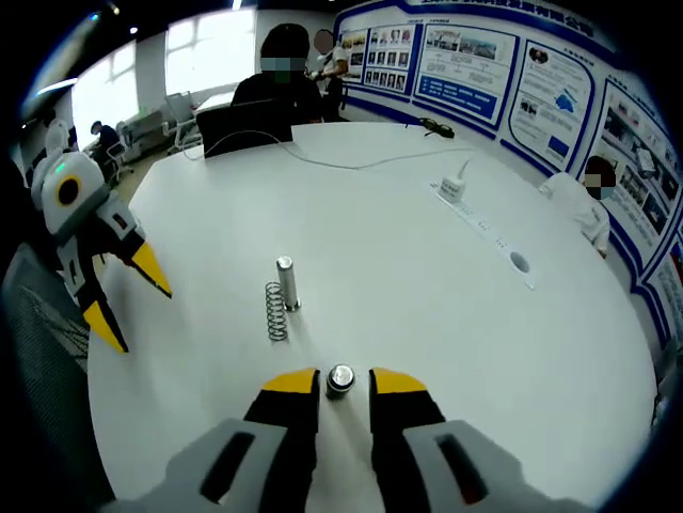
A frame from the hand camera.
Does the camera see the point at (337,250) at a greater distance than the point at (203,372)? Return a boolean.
true
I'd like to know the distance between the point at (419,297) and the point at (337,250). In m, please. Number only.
0.102
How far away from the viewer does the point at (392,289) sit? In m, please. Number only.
0.220
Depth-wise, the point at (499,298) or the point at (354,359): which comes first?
point at (354,359)
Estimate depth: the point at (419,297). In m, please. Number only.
0.216
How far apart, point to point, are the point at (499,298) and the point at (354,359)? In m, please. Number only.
0.191
